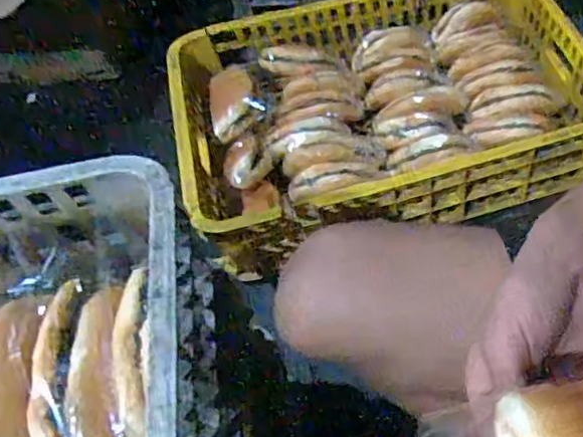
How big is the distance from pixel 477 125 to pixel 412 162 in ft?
0.440

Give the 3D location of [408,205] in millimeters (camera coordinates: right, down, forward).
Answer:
(169, -19, 792)

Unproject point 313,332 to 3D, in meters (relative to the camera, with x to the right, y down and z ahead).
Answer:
(0.017, 0.077, 0.389)

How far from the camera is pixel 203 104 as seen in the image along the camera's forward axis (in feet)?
3.468

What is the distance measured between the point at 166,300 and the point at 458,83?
0.719m

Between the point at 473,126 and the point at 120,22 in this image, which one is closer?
the point at 473,126

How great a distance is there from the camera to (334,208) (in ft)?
2.512

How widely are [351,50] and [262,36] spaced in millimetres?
156

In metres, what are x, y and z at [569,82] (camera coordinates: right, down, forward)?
(0.453, -0.226, 0.859)

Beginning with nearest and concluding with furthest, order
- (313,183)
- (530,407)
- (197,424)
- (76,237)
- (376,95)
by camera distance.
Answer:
1. (530,407)
2. (197,424)
3. (76,237)
4. (313,183)
5. (376,95)

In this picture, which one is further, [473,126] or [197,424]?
[473,126]

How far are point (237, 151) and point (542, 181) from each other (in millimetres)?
464

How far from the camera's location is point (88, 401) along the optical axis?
1.339 ft

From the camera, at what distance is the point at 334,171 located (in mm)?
846

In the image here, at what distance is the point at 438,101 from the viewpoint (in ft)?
2.991

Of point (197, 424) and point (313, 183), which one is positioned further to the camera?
point (313, 183)

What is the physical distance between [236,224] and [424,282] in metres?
0.399

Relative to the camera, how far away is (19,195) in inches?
18.15

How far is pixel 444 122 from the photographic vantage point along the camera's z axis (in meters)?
0.883

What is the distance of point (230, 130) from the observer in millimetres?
946

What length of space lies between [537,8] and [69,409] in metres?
0.941

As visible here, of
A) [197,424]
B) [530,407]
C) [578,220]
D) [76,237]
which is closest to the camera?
[530,407]

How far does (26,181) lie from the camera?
453 millimetres
